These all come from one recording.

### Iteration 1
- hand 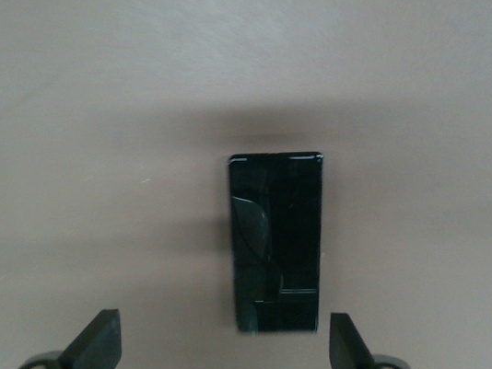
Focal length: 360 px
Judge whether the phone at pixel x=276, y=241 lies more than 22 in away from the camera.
no
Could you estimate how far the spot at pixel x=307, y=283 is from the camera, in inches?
11.6 in
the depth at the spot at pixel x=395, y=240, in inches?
11.6 in

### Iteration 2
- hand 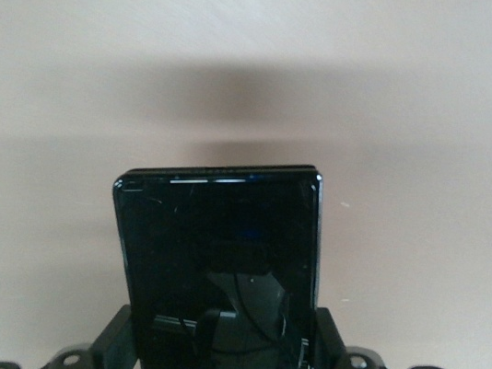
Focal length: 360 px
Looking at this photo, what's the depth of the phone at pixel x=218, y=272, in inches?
5.1 in
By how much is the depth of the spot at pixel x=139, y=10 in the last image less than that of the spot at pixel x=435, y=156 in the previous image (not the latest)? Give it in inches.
3.3 in
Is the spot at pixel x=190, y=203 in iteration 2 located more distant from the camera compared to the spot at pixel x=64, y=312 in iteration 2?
no

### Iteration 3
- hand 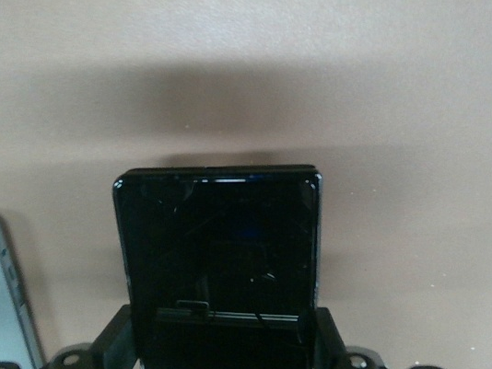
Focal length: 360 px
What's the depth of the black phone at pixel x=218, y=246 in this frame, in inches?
5.0 in

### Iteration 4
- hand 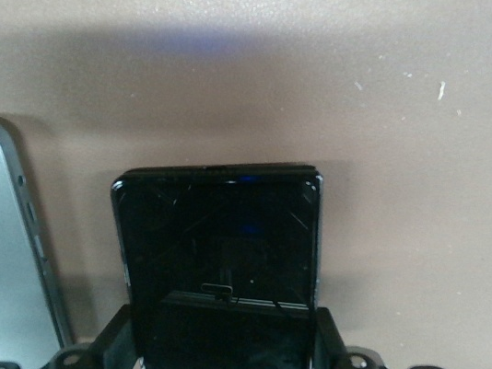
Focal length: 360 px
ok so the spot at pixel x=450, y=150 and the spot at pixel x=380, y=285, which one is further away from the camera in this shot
the spot at pixel x=380, y=285
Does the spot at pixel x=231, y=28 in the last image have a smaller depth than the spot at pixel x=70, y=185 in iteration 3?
yes
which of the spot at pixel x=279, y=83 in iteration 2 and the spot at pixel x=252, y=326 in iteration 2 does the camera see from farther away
the spot at pixel x=279, y=83 in iteration 2
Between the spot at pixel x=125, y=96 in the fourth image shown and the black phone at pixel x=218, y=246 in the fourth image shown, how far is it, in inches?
2.3 in
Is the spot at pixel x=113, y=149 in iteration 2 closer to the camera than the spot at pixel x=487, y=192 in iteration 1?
yes
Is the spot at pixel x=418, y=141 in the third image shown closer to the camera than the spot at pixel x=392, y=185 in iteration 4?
no
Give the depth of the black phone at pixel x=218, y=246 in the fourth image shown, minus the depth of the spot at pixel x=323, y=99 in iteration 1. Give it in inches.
-5.4 in
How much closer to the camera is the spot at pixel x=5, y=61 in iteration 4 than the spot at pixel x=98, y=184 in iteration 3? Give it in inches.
2.4 in
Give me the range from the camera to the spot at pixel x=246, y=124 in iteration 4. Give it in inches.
4.8 in
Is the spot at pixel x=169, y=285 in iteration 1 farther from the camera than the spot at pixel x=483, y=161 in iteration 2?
yes
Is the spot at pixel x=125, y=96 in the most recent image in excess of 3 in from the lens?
yes
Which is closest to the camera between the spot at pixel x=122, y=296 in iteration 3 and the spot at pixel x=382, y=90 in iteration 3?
the spot at pixel x=382, y=90 in iteration 3
